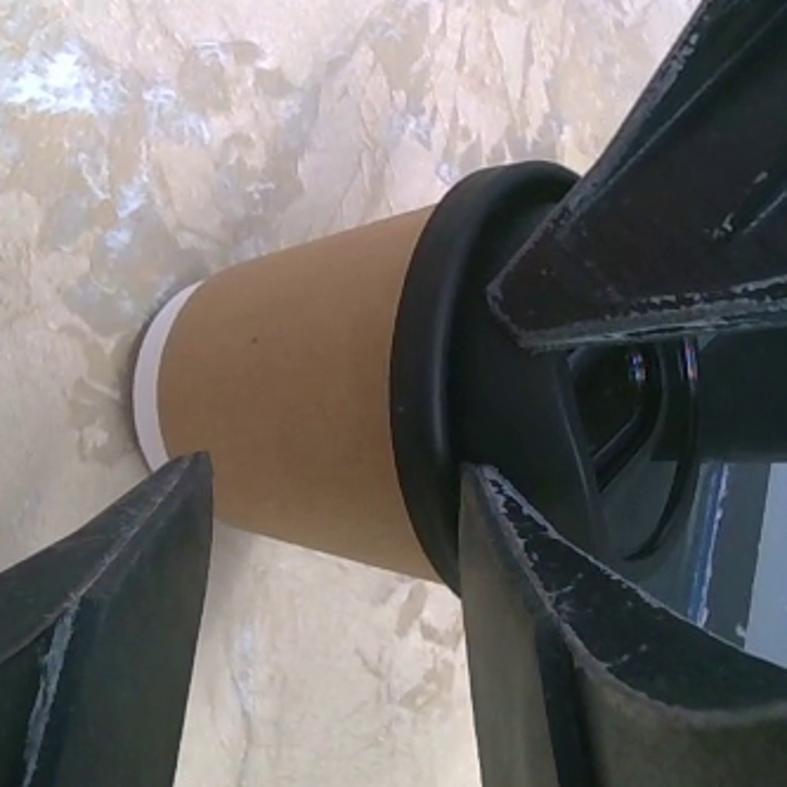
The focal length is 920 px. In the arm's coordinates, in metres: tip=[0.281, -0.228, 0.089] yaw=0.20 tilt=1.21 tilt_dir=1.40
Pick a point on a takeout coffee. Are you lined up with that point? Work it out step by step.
Takeout coffee: pixel (308, 384)
Going straight down, the gripper lands at: (82, 496)
Error right in the image ≈ 0.005 m
Error up in the image ≈ 0.017 m
Image right, in the arm's axes = (cos(yaw), sin(yaw)) = (cos(0.20), sin(0.20)) = (0.980, 0.199)
Image up, in the arm's axes = (-sin(yaw), cos(yaw)) = (-0.199, 0.980)
Move = error right × image right + error up × image up = 0.005 × (0.980, 0.199) + 0.017 × (-0.199, 0.980) = (0.002, 0.018) m
New position = tip + move = (0.281, -0.228) + (0.002, 0.018) = (0.283, -0.210) m
Distance to move = √(0.002² + 0.018²) = 0.018 m
Lined up (within 0.02 m)? 0.018 < 0.02, so yes
